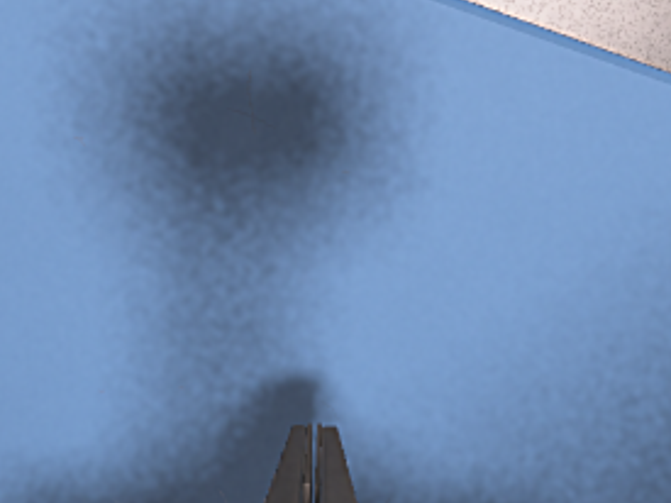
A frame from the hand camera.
Q: Can you tell if the point at (335, 186) is more than 83 millimetres away from the camera?
A: Yes.
Q: Which of the point at (262, 18) and the point at (601, 460) is the camera farther from?
A: The point at (601, 460).
Q: Tell me the distance from the viewpoint to the point at (325, 274). Answer in mm.
A: About 188 millimetres.
Q: How far into the scene is the point at (662, 76), counting from the camera (mm)?
A: About 175 millimetres.
Q: What's the z-distance of the point at (40, 267) from the camera (mm)?
A: About 187 millimetres.
Q: Tell me how far it is between the point at (325, 274) and the point at (662, 76). Answer in mm.
A: About 83 millimetres.
